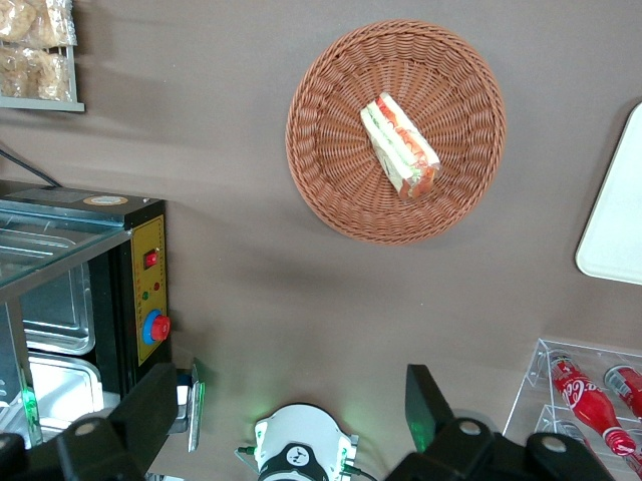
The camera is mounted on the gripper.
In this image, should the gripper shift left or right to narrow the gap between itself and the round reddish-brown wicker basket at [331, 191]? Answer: right
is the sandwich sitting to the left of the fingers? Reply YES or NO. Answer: NO
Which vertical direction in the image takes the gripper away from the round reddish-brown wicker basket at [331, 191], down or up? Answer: down
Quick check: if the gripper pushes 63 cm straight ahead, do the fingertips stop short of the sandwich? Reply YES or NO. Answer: NO
